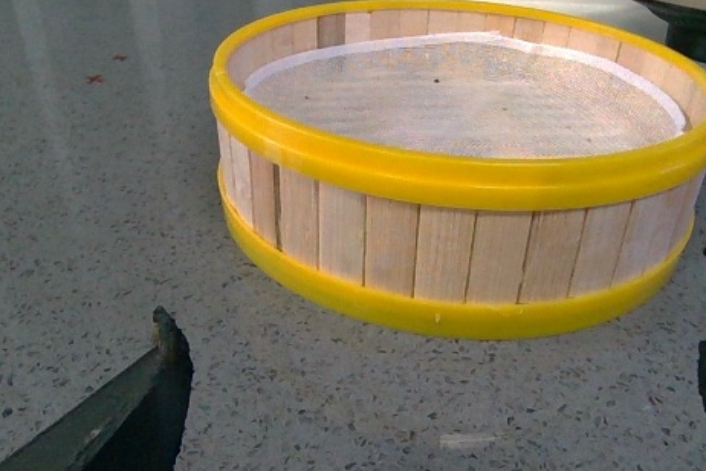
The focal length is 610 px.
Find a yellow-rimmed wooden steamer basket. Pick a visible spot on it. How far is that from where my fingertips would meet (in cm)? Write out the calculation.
Where the fingertips would meet: at (437, 359), depth: about 10.2 cm
Yellow-rimmed wooden steamer basket: at (413, 240), depth: about 19.3 cm
Ahead = object depth - fingertip depth = 19.3 - 10.2 = 9.1 cm
Right of the fingertips: about 0.0 cm
Down from the fingertips: about -1.8 cm
Total distance = sqrt(ahead^2 + right^2 + down^2) = sqrt(9.1^2 + 0.0^2 + (-1.8)^2) = 9.3 cm
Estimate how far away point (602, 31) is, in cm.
33.0
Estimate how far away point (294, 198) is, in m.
0.20
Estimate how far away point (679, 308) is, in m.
0.23
